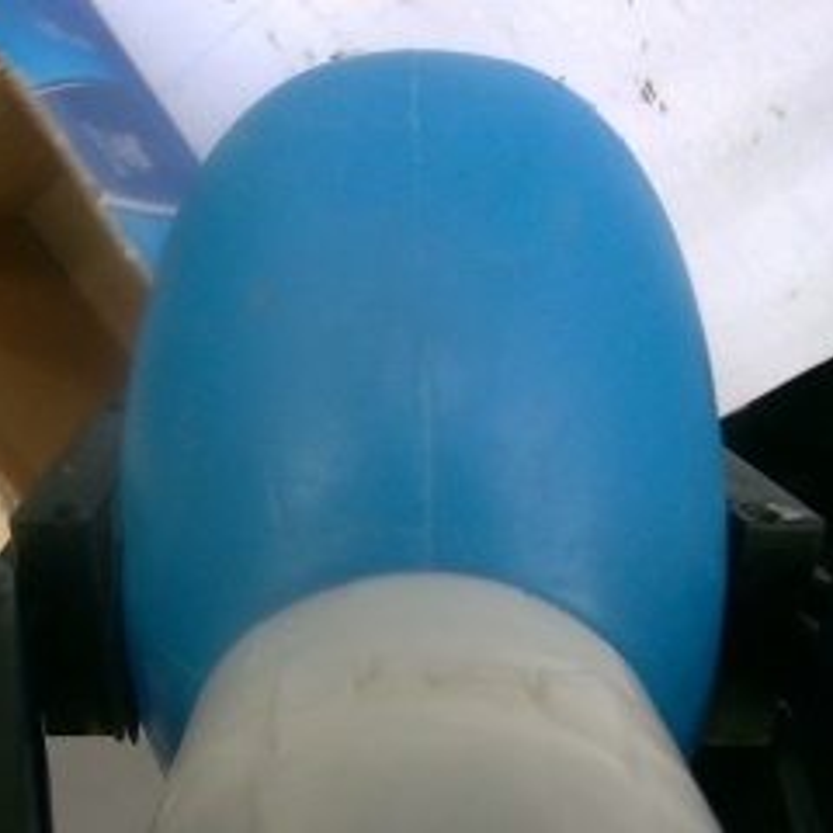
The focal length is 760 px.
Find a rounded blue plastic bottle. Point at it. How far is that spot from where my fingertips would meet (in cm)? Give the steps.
Where the fingertips would meet: pixel (370, 467), depth: about 11.4 cm
Rounded blue plastic bottle: pixel (421, 407), depth: about 6.8 cm
Ahead = object depth - fingertip depth = 6.8 - 11.4 = -4.6 cm
Right of the fingertips: about 0.1 cm
Down from the fingertips: about -0.8 cm
Distance = sqrt(ahead^2 + right^2 + down^2) = sqrt((-4.6)^2 + 0.1^2 + (-0.8)^2) = 4.7 cm
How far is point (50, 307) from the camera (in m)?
0.37
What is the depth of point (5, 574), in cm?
7.4
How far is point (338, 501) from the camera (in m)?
0.07
